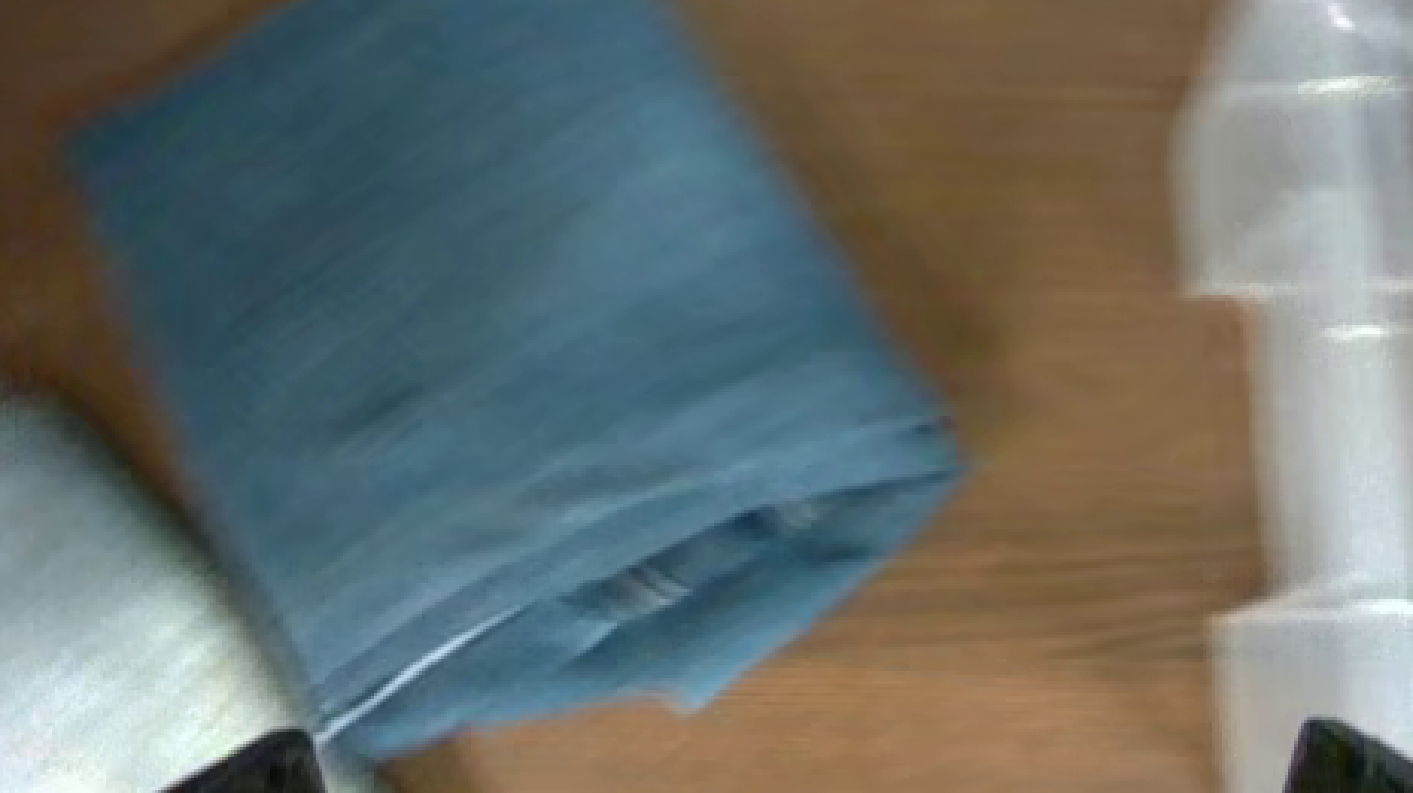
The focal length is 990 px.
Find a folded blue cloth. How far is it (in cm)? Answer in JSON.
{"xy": [493, 402], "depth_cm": 27.1}
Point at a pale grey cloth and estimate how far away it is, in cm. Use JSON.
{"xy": [25, 676], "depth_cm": 28.0}
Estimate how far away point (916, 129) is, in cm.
34.3
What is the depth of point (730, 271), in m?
0.28
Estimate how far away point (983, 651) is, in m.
0.31
